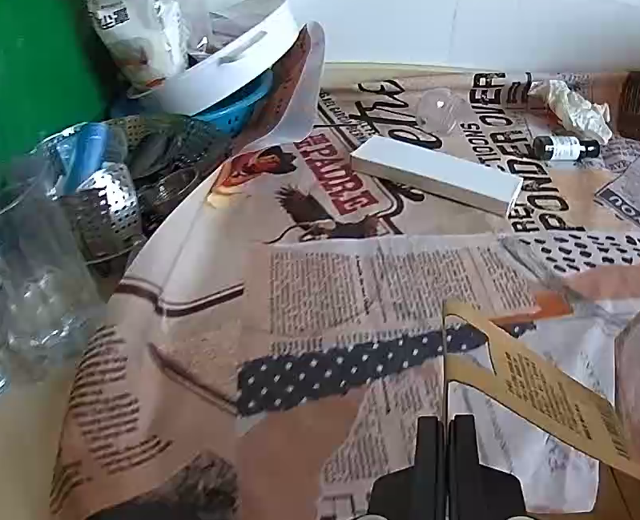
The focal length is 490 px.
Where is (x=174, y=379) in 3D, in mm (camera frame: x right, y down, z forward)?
(-94, 71, 295)

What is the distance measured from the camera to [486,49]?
539 mm

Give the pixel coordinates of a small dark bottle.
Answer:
[564, 145]

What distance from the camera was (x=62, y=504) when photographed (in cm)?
21.4

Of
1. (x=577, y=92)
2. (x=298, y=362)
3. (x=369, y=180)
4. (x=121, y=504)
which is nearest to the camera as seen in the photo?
(x=121, y=504)

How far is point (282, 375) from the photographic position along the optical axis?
294 millimetres

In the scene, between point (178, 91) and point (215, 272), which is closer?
point (215, 272)

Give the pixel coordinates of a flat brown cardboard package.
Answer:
[546, 399]

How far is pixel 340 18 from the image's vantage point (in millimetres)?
529

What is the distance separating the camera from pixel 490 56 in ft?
1.783

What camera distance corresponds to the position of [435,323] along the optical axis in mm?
315

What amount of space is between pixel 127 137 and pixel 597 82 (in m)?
0.547

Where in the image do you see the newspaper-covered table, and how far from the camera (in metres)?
(319, 288), 0.345 metres

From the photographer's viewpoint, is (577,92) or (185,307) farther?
(577,92)

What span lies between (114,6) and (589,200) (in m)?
0.464

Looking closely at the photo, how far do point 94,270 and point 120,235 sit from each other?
0.031 metres

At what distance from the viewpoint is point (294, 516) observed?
22.8 centimetres

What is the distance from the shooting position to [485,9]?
50.5 centimetres

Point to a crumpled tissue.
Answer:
(574, 104)

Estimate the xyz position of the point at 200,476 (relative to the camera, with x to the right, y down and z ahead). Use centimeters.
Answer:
(-7.1, 11.4, 24.7)

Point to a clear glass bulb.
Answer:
(436, 104)

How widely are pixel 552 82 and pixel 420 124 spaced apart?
0.173 metres

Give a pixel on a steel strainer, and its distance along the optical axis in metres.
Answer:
(102, 199), 0.318 metres
